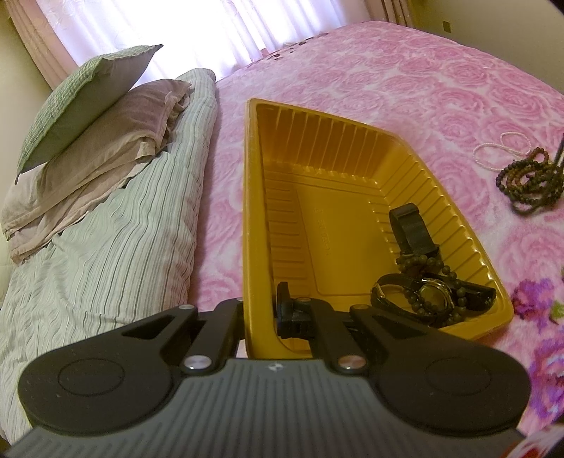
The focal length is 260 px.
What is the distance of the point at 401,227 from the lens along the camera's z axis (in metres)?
0.22

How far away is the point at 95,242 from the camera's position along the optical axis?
1.142 feet

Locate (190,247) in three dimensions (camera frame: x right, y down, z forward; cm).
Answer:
(-11.9, 3.2, 35.1)

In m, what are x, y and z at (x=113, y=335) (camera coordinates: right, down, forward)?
(-0.048, 0.033, 0.061)

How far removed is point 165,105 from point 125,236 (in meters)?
0.42

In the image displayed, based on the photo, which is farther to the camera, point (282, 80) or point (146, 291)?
point (282, 80)

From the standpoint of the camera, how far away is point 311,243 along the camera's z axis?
226mm

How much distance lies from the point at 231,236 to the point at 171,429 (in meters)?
0.34

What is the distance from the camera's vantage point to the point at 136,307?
236 millimetres

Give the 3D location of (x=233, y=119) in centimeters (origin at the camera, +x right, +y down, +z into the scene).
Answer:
(-12.1, -29.3, 69.1)

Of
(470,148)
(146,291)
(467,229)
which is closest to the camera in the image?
(467,229)

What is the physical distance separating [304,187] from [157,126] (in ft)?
1.32

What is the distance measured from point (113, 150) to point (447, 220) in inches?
22.77

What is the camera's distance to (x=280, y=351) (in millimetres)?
93

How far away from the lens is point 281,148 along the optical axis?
28.8cm

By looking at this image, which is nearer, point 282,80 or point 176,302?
point 176,302

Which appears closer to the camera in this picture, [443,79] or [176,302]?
[176,302]

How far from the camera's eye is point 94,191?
509mm

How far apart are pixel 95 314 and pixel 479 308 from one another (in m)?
0.36

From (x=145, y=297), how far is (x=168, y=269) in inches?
1.98

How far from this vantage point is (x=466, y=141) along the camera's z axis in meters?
0.30

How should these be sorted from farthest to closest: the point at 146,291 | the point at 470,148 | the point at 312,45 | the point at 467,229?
the point at 312,45, the point at 470,148, the point at 146,291, the point at 467,229

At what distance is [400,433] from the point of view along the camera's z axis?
34mm
